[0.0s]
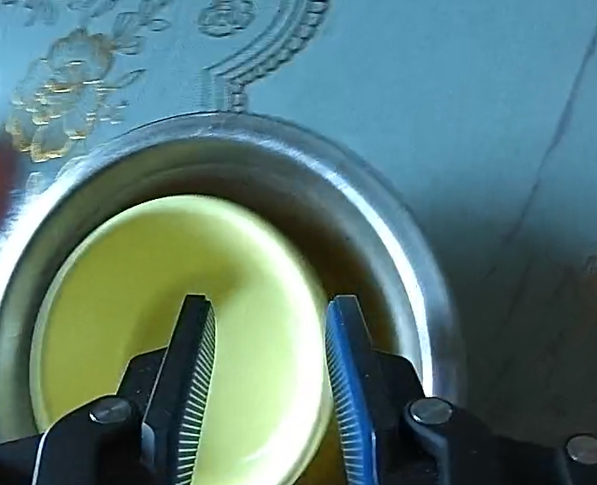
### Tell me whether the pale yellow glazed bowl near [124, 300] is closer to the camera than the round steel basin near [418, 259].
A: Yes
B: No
B

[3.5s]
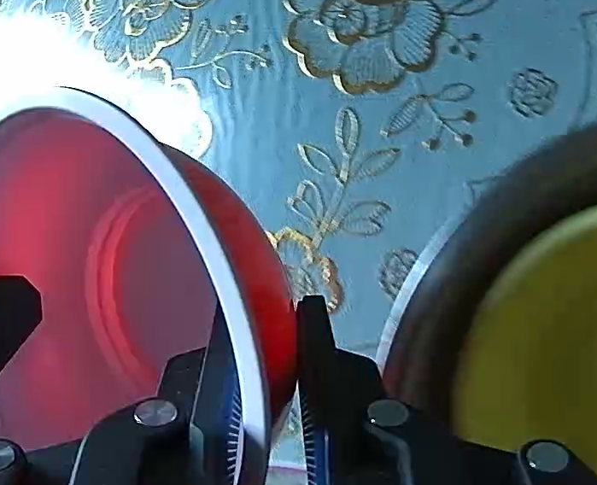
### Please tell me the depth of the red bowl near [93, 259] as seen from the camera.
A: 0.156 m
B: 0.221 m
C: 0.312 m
A

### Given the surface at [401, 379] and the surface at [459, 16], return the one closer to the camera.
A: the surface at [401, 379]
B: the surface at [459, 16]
A

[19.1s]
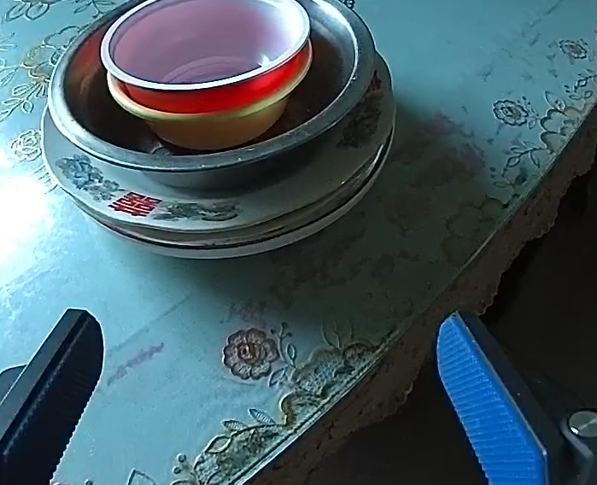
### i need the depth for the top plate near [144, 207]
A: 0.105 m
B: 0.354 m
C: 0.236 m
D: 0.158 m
C

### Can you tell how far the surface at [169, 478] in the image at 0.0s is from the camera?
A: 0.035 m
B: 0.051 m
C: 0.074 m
C

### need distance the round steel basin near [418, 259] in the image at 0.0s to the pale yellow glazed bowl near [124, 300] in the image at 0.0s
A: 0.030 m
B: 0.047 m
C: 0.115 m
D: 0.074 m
C

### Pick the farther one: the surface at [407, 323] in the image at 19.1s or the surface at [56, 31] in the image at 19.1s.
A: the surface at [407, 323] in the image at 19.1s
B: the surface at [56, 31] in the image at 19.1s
B

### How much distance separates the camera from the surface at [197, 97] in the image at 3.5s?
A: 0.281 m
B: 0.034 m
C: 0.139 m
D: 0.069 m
A

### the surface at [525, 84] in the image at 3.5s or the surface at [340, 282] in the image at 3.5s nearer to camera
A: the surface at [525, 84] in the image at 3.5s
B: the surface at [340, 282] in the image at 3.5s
A

